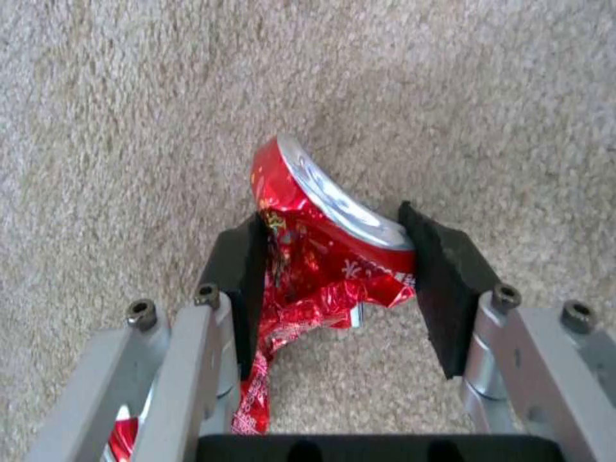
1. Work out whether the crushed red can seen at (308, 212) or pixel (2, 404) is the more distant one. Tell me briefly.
Pixel (2, 404).
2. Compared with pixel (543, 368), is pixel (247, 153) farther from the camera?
Yes.
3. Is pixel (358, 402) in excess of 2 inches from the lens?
Yes.
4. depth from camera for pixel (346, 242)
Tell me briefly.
Looks like 4.4 inches.
